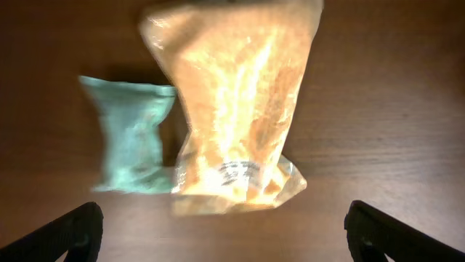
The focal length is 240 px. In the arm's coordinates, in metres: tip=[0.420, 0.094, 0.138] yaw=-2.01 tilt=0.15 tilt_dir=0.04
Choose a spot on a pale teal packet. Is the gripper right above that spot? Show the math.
Pale teal packet: pixel (133, 105)
Where the gripper would land: (242, 121)
Offset right in the picture ~ -0.103 m
Offset up in the picture ~ 0.015 m
Picture right, in the arm's axes = (cos(yaw), sin(yaw)) = (cos(-2.01), sin(-2.01)) = (-0.425, -0.905)
Picture up, in the arm's axes = (-sin(yaw), cos(yaw)) = (0.905, -0.425)
Move = offset right * picture right + offset up * picture up = -0.103 * (-0.425, -0.905) + 0.015 * (0.905, -0.425) = (0.057, 0.087) m
Goal = tip + move = (0.420, 0.094) + (0.057, 0.087) = (0.477, 0.181) m
Distance to move = sqrt(0.057**2 + 0.087**2) = 0.104 m
Lined up (within 0.02 m)? 0.104 >= 0.02, so no
